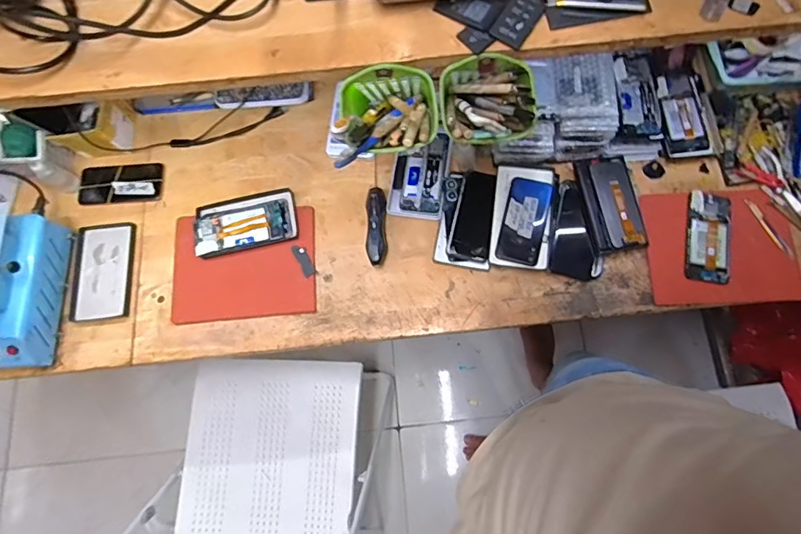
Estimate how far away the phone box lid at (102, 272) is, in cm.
85.5
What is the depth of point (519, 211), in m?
0.820
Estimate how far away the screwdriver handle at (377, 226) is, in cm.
84.9
